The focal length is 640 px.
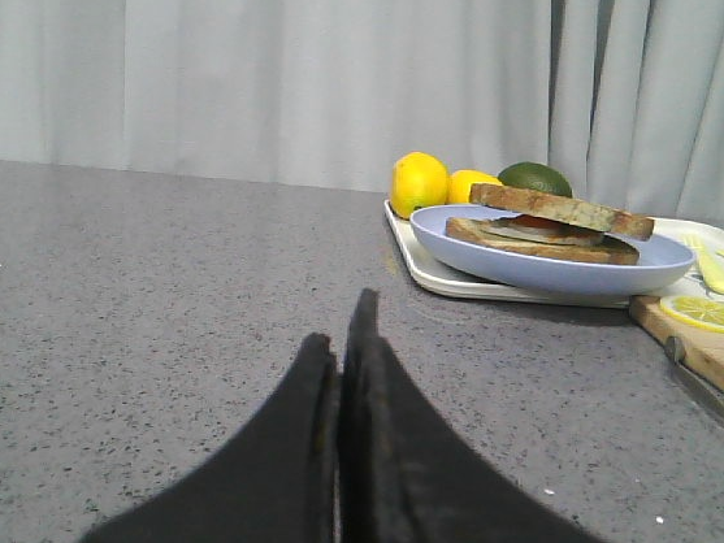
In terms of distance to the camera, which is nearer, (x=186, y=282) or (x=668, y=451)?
(x=668, y=451)

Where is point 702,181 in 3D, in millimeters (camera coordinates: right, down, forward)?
(442, -118, 837)

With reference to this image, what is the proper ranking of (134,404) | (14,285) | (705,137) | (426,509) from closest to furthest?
1. (426,509)
2. (134,404)
3. (14,285)
4. (705,137)

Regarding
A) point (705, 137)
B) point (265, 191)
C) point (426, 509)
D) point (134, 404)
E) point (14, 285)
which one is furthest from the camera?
point (705, 137)

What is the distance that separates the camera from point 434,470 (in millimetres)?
76

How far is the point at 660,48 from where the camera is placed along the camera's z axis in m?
0.773

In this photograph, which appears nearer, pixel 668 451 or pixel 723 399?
pixel 668 451

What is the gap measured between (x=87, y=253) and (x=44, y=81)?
1.122 feet

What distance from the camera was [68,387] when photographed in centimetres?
31.4

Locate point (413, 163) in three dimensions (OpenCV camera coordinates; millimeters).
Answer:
(54, -113, 658)

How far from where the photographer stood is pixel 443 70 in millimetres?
756

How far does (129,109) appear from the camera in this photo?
737 mm

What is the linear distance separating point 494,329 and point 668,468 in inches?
5.84

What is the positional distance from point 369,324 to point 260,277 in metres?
0.369

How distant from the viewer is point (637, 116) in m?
0.805

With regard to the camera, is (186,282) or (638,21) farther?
(638,21)

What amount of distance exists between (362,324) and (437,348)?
27.9 centimetres

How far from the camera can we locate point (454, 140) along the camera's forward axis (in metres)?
0.791

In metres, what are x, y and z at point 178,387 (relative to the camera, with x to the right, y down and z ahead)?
(-0.092, 0.058, 0.324)

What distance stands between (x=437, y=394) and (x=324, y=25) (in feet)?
1.729

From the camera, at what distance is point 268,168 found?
782 mm

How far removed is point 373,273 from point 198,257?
14.1cm

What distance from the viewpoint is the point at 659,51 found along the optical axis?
0.775 m
